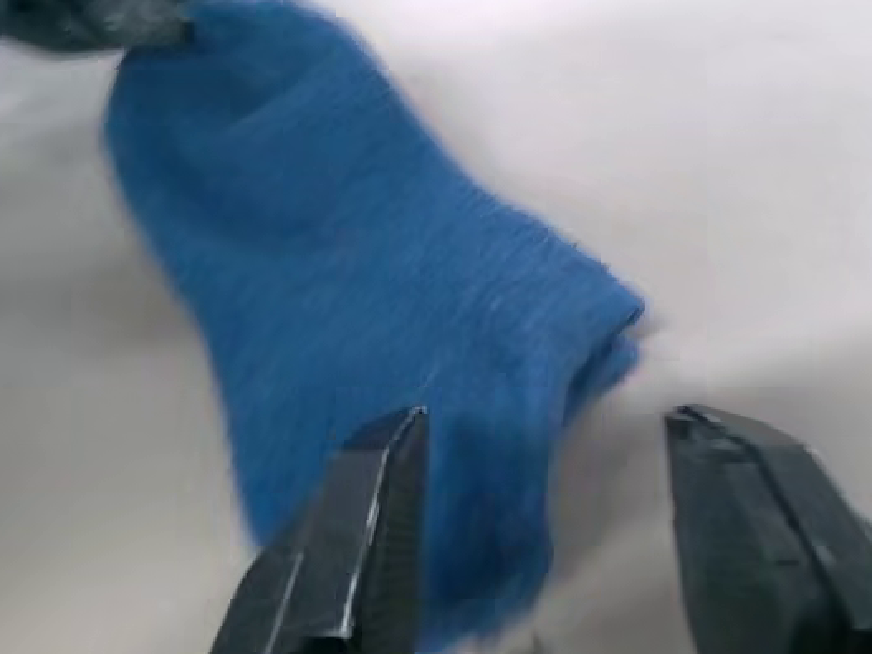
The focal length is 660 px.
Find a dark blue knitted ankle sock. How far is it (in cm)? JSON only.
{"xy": [356, 285], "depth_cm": 14.2}
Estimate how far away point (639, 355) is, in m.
0.15
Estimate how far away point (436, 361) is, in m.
0.13
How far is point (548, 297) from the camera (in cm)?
12.9
